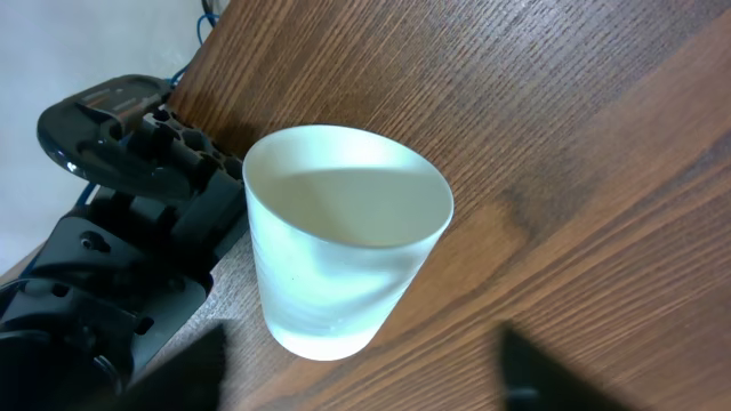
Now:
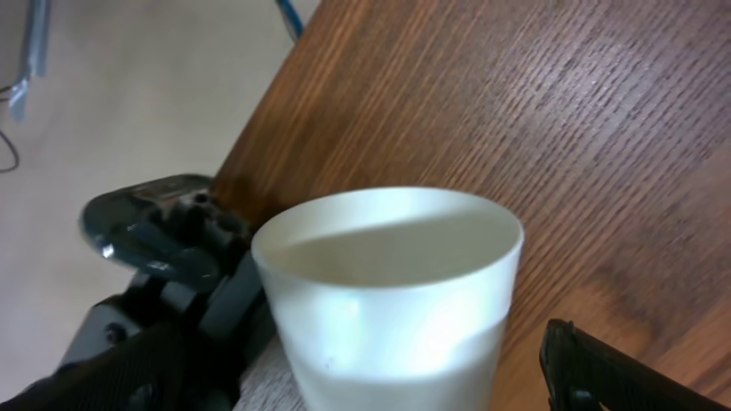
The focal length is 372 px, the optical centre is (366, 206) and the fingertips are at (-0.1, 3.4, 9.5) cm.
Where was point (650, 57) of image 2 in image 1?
[577, 24]
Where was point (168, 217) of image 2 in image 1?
[126, 130]
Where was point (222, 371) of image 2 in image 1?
[196, 267]
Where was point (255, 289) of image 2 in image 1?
[225, 202]
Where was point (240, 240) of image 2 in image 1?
[209, 158]
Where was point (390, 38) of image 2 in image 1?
out of view
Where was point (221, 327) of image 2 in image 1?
[192, 234]
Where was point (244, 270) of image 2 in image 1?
[215, 185]
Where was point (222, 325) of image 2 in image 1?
[194, 233]
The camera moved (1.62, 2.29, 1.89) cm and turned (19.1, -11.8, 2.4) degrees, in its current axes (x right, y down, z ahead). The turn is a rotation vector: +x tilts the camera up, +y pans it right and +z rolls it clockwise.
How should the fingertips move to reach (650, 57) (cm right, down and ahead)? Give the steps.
Same point in image 1: (577, 24)
Lens distortion: small
With the camera's turn undone = (577, 24) rotated by (-19.1, 11.8, -2.4) degrees = (655, 136)
Parallax in y = 136 - 57 = 79 px
Pixels from centre = 136 - 206 = -70 px
Depth = (focal length * move down - pixels from centre * move ahead) / parallax = (372 * 2.29 - (-70) * 1.89) / 79 = (851.88 - (-132.3)) / 79 = 984.18 / 79 = 12.5 cm
Right of the camera: about 9.7 cm
Down from the camera: about -5.1 cm
From the fingertips = (right, down, depth) - fingertips = (9.7, -5.1, 12.5) - (-0.1, 3.4, 9.5) = (9.8, -8.5, 3.0) cm
Is that point where the fingertips would close? no
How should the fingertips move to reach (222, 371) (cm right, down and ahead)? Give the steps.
Same point in image 1: (196, 267)
Lens distortion: small
With the camera's turn undone = (196, 267) rotated by (-19.1, 11.8, -2.4) degrees = (274, 404)
Parallax in x = 274 - 222 = 52 px
Pixels from centre = 274 - 366 = -92 px
Depth = (focal length * move right - pixels from centre * move ahead) / parallax = (372 * 1.62 - (-92) * 1.89) / 52 = (602.64 - (-173.88)) / 52 = 776.52 / 52 = 14.9 cm
Right of the camera = (x - centre x) * depth / focal length = (222 - 366) * 14.9 / 372 = -5.8 cm
Down from the camera = (y - centre y) * depth / focal length = (371 - 206) * 14.9 / 372 = 6.6 cm
From the fingertips = (right, down, depth) - fingertips = (-5.8, 6.6, 14.9) - (-0.1, 3.4, 9.5) = (-5.7, 3.2, 5.4) cm
Is that point where the fingertips would close? no
